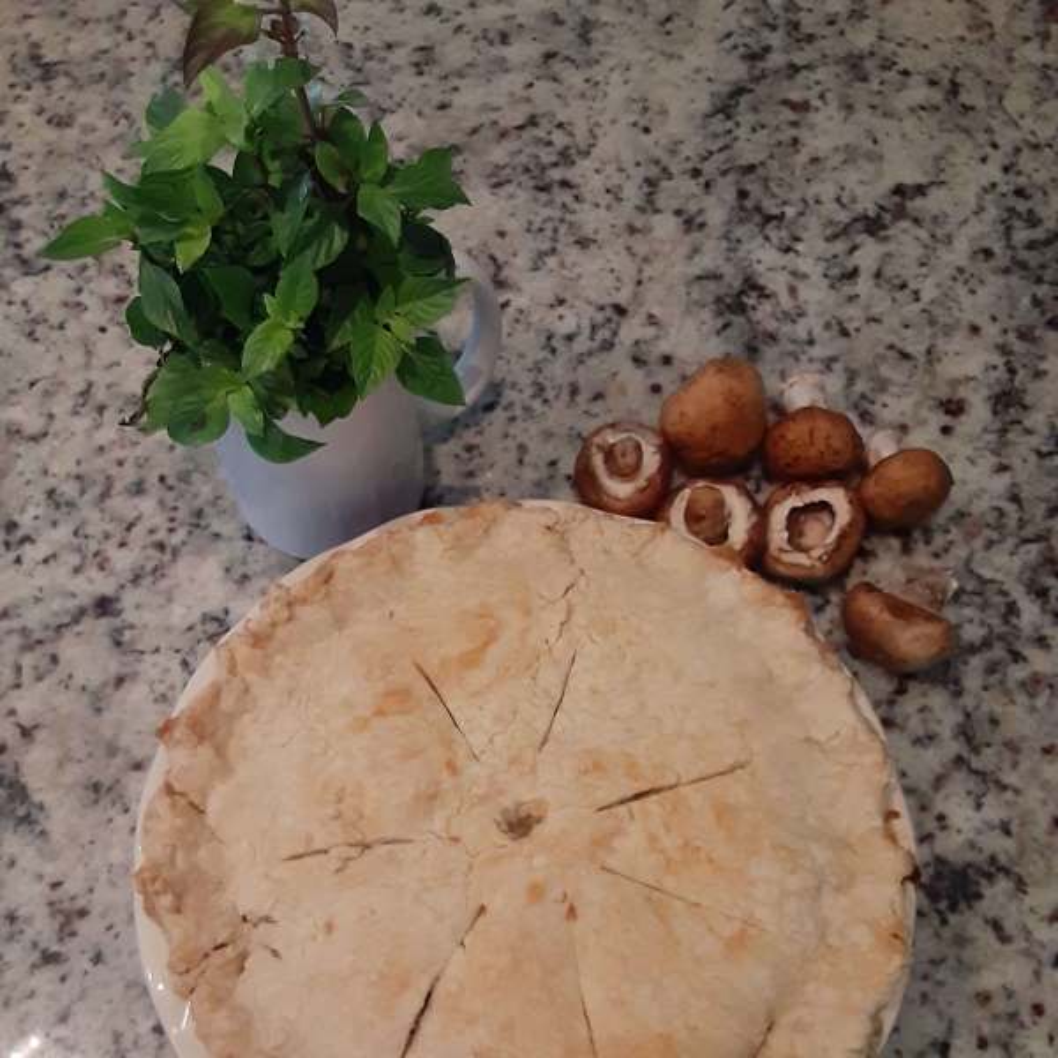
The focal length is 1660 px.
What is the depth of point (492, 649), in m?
0.566
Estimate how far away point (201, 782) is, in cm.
55.6
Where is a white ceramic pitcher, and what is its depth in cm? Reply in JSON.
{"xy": [357, 452], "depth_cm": 59.6}
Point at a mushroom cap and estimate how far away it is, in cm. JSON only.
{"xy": [894, 630], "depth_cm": 61.5}
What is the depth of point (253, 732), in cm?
56.3
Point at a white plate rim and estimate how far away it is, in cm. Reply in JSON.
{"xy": [201, 679], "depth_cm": 58.7}
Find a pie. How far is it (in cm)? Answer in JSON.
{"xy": [528, 810], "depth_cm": 54.3}
